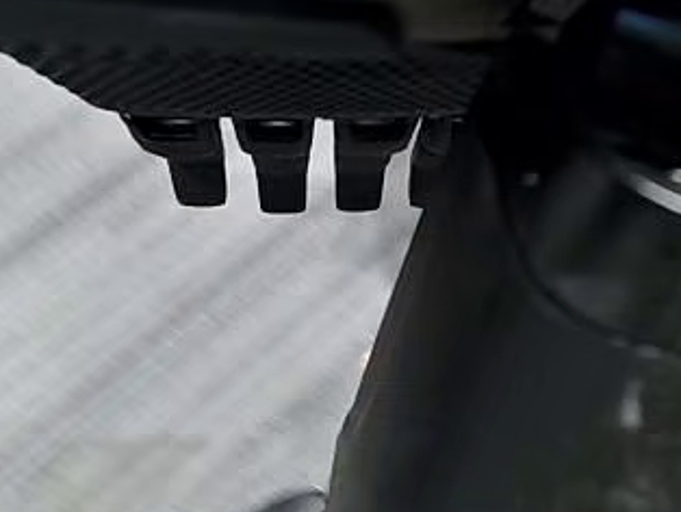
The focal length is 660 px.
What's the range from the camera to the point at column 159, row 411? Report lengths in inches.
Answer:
About 22.8 in.
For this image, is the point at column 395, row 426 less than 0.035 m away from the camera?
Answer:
No.
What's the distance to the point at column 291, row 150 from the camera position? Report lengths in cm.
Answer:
About 14.0 cm.
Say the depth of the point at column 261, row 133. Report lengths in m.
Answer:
About 0.131 m.
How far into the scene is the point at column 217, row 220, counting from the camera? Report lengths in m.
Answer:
About 0.628 m.
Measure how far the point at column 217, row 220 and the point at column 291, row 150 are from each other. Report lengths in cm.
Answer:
About 49.9 cm.
